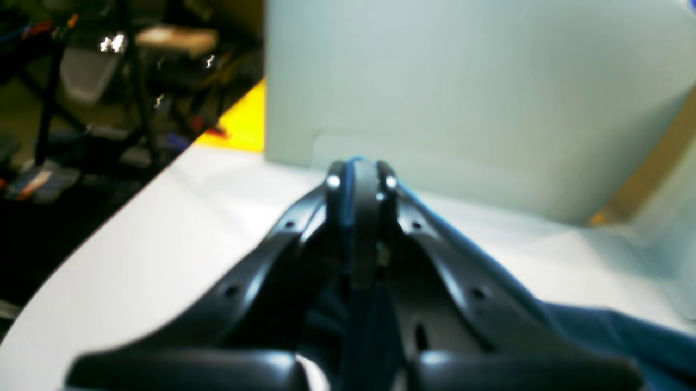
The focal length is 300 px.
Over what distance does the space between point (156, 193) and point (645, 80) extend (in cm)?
87.5

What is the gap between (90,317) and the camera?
34.3 cm

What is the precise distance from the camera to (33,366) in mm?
295

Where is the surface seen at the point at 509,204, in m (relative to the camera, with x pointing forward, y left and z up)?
(0.676, -0.357, -0.013)

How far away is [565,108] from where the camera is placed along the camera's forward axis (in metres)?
0.53

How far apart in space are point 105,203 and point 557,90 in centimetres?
111.4

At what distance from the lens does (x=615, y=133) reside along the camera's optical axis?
1.818 ft

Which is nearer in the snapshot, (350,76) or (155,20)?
(350,76)

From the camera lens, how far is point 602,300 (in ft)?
1.72

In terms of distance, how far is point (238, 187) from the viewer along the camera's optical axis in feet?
1.93

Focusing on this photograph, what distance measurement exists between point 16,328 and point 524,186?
2.740 feet

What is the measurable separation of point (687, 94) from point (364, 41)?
1.876ft

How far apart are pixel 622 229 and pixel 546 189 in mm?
255

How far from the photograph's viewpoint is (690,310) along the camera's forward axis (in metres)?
0.54

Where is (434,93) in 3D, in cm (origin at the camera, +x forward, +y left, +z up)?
(53.0, -14.5, 19.0)

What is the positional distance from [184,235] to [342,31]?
414 millimetres

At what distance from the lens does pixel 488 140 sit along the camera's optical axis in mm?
580

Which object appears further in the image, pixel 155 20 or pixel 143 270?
pixel 155 20

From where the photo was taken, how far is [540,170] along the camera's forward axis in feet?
2.02

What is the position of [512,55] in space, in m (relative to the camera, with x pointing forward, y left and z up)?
(0.483, -0.261, 0.236)
